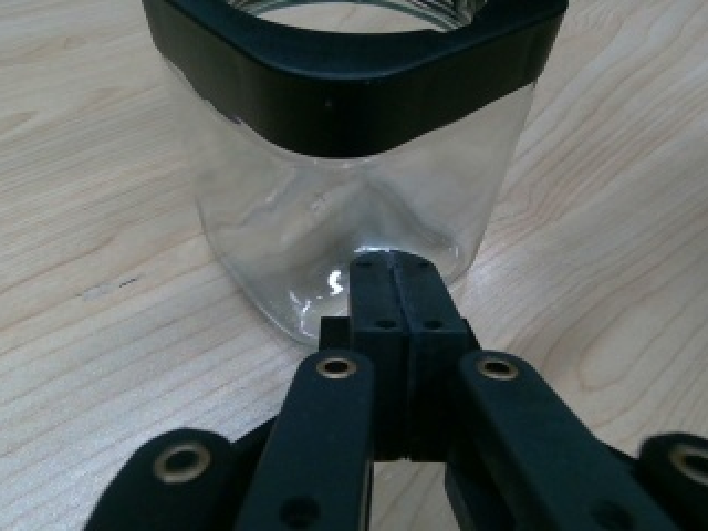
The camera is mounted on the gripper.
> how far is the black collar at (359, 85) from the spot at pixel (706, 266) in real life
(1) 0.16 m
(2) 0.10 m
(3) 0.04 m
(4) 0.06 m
1
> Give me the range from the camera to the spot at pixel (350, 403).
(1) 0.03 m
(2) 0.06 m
2
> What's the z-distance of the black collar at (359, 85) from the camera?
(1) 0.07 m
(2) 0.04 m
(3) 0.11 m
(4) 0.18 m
1
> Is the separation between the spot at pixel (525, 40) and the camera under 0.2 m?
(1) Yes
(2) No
1
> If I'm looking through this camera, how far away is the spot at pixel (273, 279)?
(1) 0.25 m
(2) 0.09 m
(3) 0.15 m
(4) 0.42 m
3
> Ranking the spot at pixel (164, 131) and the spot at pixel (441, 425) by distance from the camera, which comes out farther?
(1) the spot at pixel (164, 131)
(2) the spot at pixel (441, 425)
1
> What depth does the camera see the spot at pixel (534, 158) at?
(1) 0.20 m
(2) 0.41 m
1
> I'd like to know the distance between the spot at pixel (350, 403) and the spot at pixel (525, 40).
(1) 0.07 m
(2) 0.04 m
1
